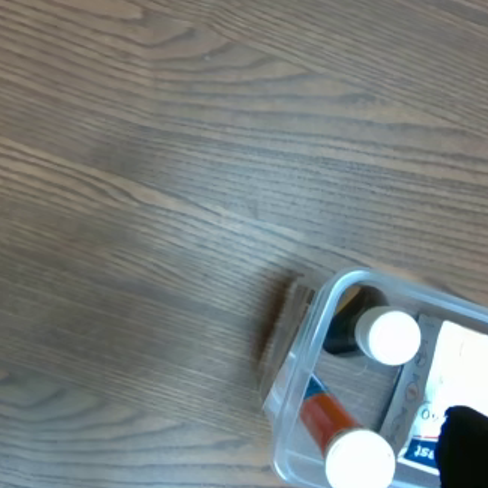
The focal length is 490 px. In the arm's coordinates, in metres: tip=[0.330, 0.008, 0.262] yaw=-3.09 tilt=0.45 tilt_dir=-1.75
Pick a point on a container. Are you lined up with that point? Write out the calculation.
Container: at (359, 379)
Spot straight below the gripper: (161, 287)
Error right in the image ≈ 0.154 m
Error up in the image ≈ -0.072 m
Image right, in the arm's axes = (cos(yaw), sin(yaw)) = (cos(-3.09), sin(-3.09)) = (-0.999, -0.052)
Image up, in the arm's axes = (-sin(yaw), cos(yaw)) = (0.052, -0.999)
Move = error right × image right + error up × image up = 0.154 × (-0.999, -0.052) + (-0.072) × (0.052, -0.999) = (-0.158, 0.064) m
Goal = tip + move = (0.330, 0.008) + (-0.158, 0.064) = (0.172, 0.072) m
Length of the move = √((-0.158)² + 0.064²) = 0.170 m
Lined up (within 0.02 m)? 0.170 ≥ 0.02, so no
